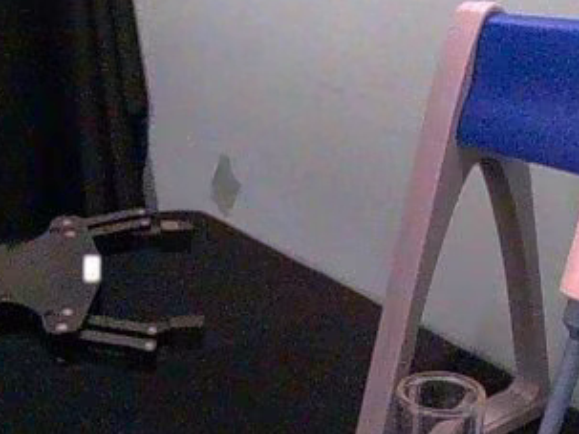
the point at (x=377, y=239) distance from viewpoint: 672 mm
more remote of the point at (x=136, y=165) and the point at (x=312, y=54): the point at (x=136, y=165)
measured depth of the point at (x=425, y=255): 394 mm
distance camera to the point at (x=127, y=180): 1069 mm
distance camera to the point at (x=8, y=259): 413 mm
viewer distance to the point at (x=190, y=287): 731 mm
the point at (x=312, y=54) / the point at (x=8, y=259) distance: 372 mm
